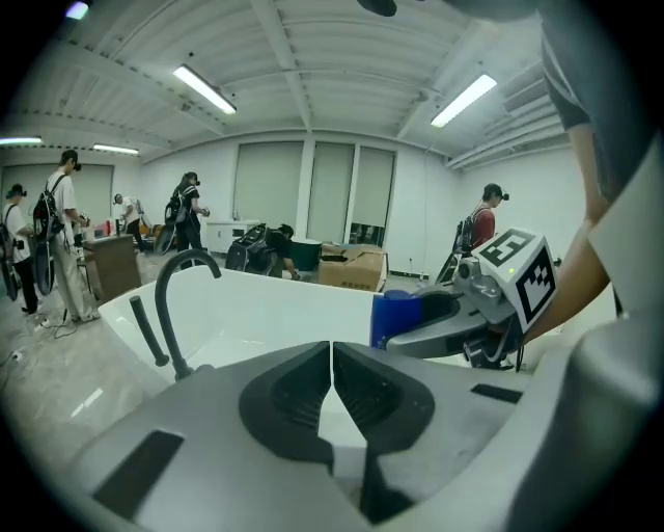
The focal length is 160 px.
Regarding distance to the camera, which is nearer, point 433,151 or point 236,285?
point 236,285

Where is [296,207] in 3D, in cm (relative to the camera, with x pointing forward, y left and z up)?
(332.7, 73.7, 131.3)

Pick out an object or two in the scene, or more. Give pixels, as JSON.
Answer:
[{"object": "black arched faucet", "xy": [162, 311]}]

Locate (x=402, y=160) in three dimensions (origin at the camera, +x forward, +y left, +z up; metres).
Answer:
(2.786, -1.534, 2.241)

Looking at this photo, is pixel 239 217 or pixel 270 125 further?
pixel 239 217

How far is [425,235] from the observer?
10.263 ft

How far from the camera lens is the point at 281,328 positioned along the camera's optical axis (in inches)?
35.83

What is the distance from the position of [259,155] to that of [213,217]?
188.6 centimetres

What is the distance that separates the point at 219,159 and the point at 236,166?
546 millimetres

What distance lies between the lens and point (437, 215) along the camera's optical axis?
9.842 feet

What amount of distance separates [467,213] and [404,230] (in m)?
1.736

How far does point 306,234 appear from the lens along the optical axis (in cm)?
345.6

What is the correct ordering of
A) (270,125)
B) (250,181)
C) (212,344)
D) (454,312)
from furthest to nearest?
(250,181) → (270,125) → (212,344) → (454,312)

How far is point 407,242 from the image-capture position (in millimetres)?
3207

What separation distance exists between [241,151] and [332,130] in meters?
2.189

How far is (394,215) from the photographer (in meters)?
3.095

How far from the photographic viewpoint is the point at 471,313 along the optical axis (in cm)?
11.9

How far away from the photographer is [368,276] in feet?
5.904
